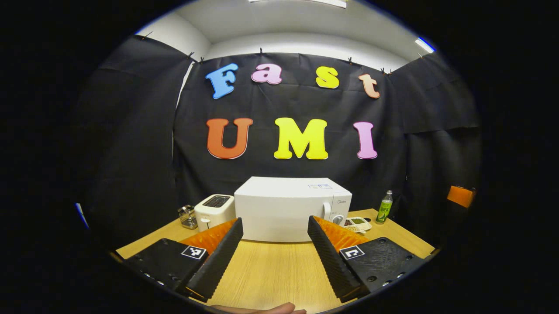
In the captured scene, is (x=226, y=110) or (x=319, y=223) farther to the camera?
(x=226, y=110)

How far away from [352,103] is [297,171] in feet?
2.198

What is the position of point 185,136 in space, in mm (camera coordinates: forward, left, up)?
(773, 618, 176)

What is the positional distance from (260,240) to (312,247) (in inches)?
7.70

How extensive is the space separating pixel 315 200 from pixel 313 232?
0.997ft

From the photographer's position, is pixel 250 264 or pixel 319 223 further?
pixel 250 264

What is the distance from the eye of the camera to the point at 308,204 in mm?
416

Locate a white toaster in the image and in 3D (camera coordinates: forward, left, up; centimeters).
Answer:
(214, 211), at (41.3, 21.9, -20.4)

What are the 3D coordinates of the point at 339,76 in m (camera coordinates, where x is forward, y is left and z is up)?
(0.818, -0.471, 0.718)

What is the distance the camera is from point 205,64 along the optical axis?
784mm

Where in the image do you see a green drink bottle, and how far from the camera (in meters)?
[384,207], 0.480 meters

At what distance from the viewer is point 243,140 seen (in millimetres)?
813

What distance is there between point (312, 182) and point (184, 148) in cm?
81.0

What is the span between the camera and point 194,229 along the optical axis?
0.451 metres

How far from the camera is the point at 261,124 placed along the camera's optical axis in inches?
32.40

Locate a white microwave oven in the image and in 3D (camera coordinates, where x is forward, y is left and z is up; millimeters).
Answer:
[286,209], at (418, -26, -181)

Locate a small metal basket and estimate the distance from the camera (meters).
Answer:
(188, 216), 0.446 meters

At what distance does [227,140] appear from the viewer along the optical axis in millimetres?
810

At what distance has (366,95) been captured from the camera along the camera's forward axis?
804mm

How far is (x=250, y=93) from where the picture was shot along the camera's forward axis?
2.675 ft

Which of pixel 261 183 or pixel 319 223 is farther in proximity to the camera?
pixel 261 183

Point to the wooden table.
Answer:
(270,270)
